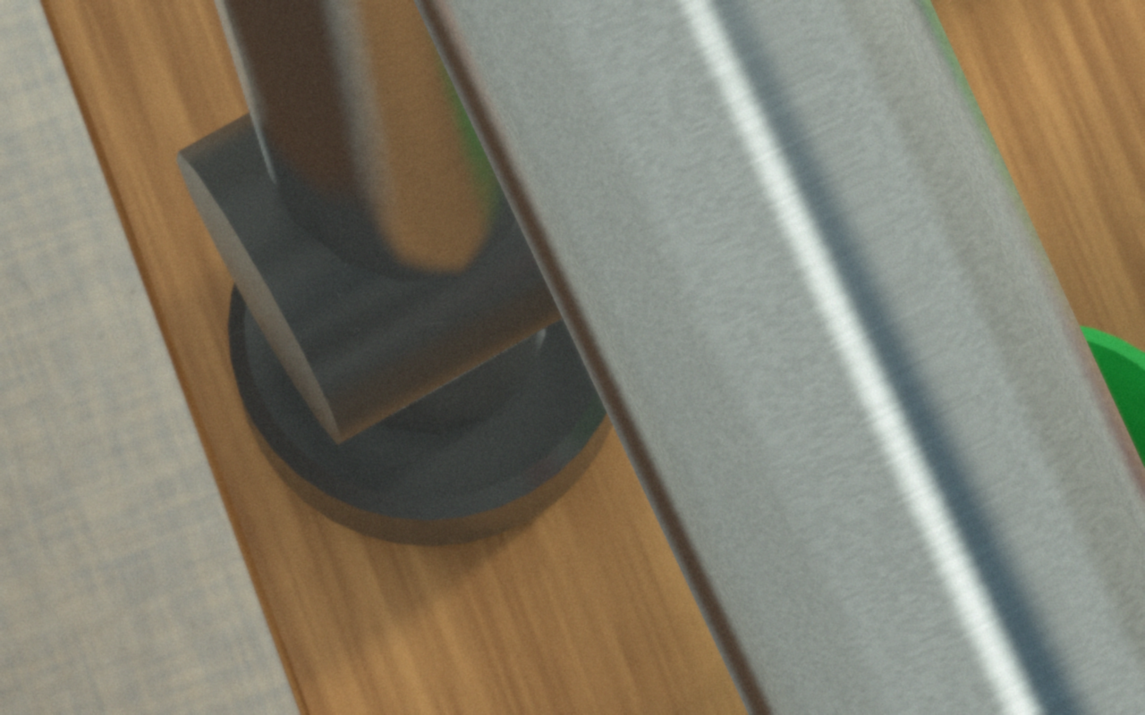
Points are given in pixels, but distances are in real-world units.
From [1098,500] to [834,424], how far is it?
0.103 ft

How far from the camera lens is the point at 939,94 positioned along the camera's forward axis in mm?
450

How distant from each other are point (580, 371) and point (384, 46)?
0.705ft

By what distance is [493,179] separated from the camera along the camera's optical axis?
79.2 cm

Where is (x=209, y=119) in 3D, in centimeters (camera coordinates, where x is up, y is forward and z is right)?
(5.6, 97.7, -8.6)

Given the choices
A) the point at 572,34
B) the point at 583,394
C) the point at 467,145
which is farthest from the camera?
the point at 583,394

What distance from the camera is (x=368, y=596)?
947 mm

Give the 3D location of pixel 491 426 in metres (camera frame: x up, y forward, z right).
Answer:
(-0.015, 0.921, -0.018)

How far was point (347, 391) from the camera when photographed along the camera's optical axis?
821 mm

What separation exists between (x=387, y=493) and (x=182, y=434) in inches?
35.29

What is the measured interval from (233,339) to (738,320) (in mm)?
496

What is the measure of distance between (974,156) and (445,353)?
383mm

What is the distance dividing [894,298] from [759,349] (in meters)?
0.015

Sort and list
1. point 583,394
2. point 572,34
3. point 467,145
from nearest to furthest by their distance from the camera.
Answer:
1. point 572,34
2. point 467,145
3. point 583,394

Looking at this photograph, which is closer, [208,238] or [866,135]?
[866,135]

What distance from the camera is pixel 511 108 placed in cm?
44.8

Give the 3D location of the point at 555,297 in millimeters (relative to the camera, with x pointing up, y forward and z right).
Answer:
(7, 461, -2)

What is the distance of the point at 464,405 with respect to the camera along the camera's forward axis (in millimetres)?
904

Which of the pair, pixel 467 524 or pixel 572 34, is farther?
pixel 467 524

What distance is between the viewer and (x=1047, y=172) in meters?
0.975

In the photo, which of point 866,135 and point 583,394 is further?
point 583,394

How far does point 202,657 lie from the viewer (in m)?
1.779

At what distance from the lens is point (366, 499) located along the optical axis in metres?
0.919
